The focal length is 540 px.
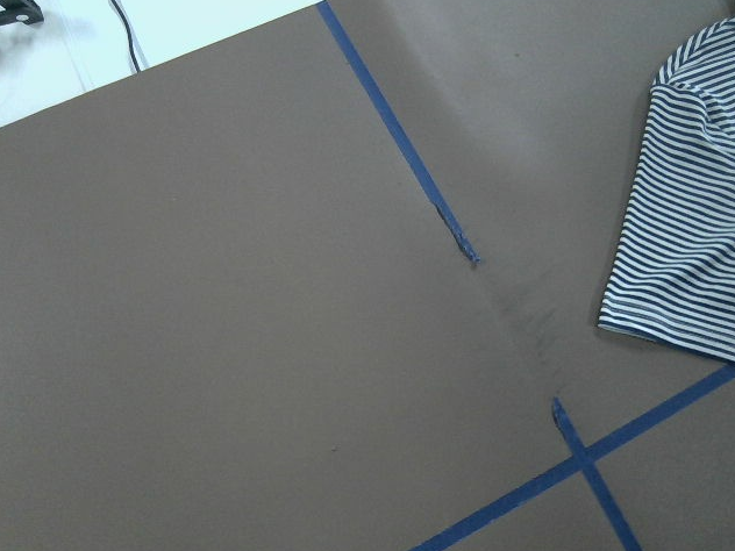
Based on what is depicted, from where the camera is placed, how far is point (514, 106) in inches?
16.77

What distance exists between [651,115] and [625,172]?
54 millimetres

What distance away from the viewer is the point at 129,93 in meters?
0.42

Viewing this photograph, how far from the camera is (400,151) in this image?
16.20 inches

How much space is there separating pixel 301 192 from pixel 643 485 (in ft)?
1.01

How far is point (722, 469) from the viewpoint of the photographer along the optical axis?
0.36 metres

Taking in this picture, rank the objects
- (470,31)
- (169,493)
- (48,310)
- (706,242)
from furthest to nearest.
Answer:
(470,31), (706,242), (48,310), (169,493)

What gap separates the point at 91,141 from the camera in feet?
1.33

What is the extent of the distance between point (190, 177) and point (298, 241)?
0.10 meters

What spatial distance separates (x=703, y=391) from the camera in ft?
1.22

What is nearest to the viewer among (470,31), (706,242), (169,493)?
(169,493)

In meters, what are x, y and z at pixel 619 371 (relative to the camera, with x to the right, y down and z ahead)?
(0.174, 0.066, 0.372)

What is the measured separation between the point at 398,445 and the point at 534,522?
0.322 ft

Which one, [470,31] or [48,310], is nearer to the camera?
[48,310]

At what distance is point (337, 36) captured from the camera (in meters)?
0.44

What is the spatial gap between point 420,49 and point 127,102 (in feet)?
0.76

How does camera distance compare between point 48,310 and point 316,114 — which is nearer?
point 48,310

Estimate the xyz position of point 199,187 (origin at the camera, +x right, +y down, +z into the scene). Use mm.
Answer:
(-123, -64, 398)

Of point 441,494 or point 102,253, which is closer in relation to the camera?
point 441,494

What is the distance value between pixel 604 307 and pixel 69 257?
37.8 cm

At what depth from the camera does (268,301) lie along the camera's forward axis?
37.7 centimetres

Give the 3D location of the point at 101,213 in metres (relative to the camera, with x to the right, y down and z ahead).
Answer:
(-0.191, -0.045, 0.390)

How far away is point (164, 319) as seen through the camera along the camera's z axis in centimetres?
37.1
